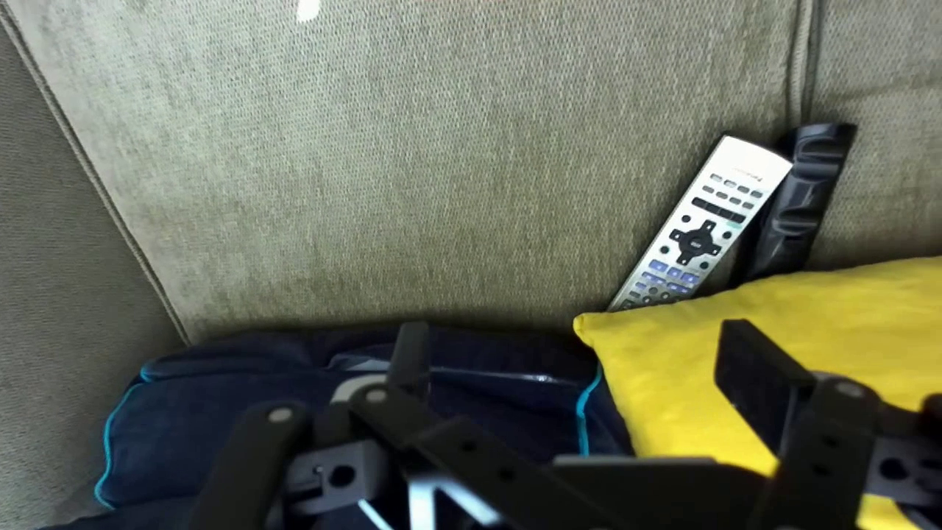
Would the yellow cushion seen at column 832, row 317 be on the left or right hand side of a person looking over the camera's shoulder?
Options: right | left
right
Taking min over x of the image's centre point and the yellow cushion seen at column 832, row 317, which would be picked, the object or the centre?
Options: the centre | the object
the centre
